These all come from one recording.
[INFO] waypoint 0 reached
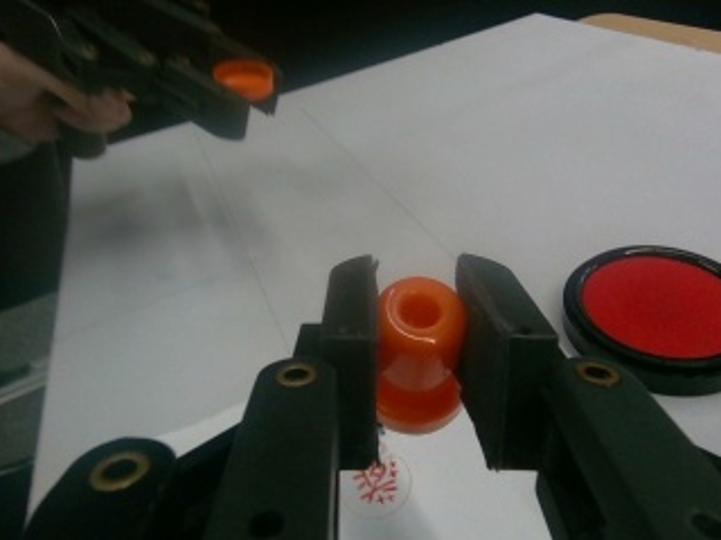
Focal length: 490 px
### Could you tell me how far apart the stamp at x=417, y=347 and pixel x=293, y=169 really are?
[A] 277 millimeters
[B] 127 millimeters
A

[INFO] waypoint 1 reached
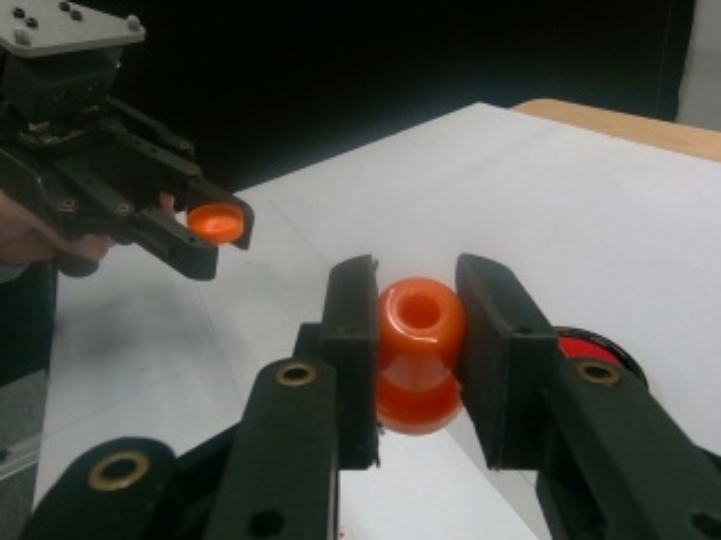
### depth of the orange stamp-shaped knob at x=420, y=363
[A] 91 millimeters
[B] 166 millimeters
A

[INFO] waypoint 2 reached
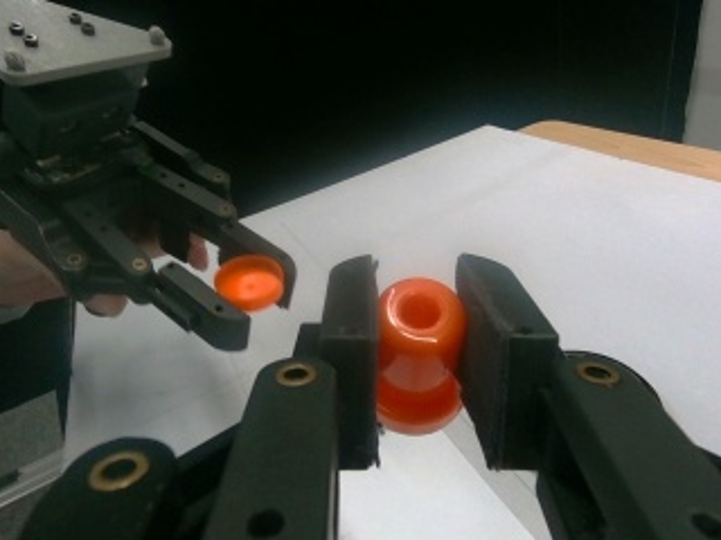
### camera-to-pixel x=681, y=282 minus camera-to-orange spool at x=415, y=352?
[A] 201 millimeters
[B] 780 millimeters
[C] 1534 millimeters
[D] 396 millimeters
A

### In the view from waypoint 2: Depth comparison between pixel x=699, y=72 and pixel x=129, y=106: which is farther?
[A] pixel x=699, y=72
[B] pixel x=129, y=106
A

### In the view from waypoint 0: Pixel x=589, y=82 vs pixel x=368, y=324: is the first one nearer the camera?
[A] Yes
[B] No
B

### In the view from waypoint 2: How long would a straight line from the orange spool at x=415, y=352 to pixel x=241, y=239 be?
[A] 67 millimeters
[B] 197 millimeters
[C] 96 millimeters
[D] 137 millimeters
D

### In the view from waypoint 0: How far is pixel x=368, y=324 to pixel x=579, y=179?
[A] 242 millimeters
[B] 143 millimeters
A

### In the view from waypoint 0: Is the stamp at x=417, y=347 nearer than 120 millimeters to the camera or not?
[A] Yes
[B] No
A

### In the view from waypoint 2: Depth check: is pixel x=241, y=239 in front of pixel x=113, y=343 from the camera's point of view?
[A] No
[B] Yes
B

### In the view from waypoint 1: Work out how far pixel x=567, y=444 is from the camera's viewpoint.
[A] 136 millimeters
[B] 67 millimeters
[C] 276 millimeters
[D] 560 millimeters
B

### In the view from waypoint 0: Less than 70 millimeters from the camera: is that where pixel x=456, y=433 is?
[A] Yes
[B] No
B

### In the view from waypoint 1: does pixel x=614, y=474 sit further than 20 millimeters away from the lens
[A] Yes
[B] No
A

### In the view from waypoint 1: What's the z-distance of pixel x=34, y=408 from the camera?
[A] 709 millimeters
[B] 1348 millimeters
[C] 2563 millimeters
B

